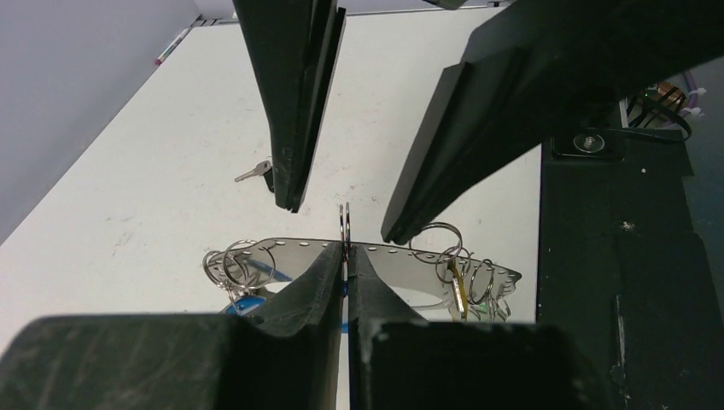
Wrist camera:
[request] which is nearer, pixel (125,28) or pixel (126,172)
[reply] Closer: pixel (126,172)
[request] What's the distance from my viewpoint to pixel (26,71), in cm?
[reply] I'd say 56.6 centimeters.
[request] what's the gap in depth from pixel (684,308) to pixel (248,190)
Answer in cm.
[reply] Roughly 18.6 centimeters farther from the camera.
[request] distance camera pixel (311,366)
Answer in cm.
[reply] Estimated at 6.3 centimeters.
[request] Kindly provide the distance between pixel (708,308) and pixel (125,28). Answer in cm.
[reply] About 94.6 centimeters apart.
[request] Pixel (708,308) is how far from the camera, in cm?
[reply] 29.3 centimeters or so.
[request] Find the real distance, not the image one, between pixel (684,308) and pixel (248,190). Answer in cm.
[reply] It's about 46.2 centimeters.
